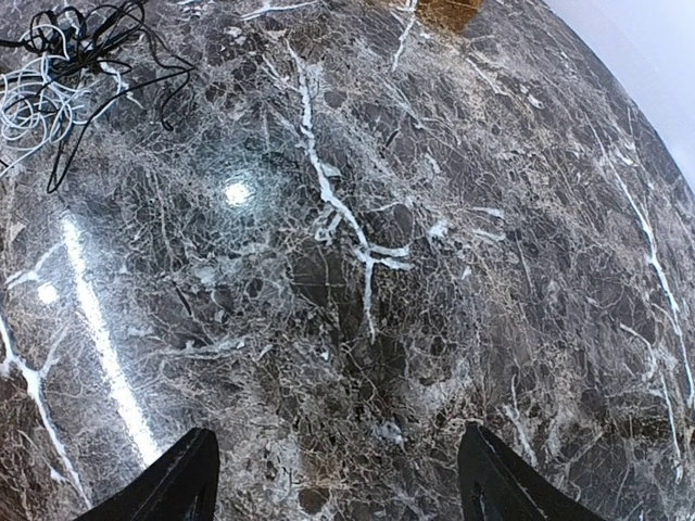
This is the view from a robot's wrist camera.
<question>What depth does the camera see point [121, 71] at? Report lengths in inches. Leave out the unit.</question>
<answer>9.2</answer>
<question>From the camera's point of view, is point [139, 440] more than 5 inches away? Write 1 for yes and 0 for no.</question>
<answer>1</answer>
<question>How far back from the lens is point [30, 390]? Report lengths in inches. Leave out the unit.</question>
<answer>6.4</answer>
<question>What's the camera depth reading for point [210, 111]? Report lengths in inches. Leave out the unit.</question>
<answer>9.0</answer>
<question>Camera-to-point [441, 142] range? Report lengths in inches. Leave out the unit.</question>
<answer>9.4</answer>
